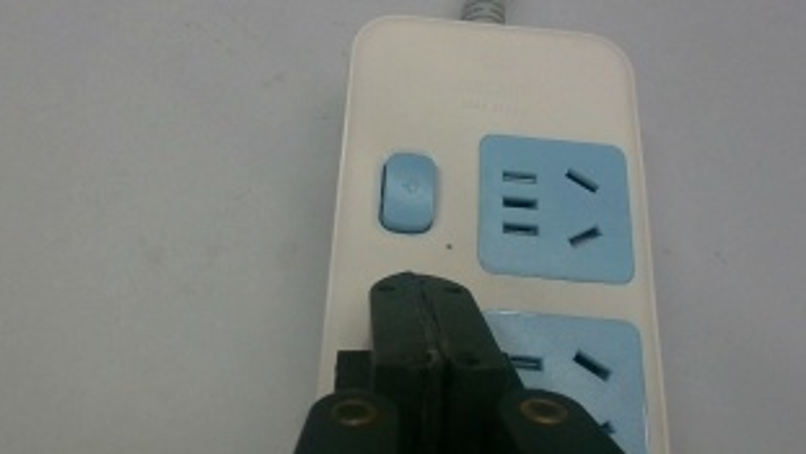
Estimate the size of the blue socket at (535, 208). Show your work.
Real span ~ 3.4 cm
Edge pixels: (481, 207), (631, 211)
Span in pixels = sqrt((631 - 481)**2 + (211 - 207)**2) = 150 px
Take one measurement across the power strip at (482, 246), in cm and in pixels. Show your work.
Real span ~ 6.8 cm
Edge pixels: (335, 232), (647, 263)
Span in pixels = sqrt((647 - 335)**2 + (263 - 232)**2) = 314 px
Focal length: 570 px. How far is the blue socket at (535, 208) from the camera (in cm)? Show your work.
Depth = focal length * real span / span in pixels = 570 * 3.4 / 150 = 12.9 cm
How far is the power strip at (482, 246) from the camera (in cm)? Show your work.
Depth = focal length * real span / span in pixels = 570 * 6.8 / 314 = 12.3 cm
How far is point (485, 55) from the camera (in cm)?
13.6
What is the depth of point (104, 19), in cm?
16.9
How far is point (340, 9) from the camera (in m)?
0.17
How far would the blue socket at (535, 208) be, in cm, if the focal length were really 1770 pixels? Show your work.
Depth = focal length * real span / span in pixels = 1770 * 3.4 / 150 = 40.1 cm
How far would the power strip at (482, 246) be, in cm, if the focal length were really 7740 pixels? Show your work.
Depth = focal length * real span / span in pixels = 7740 * 6.8 / 314 = 167.6 cm
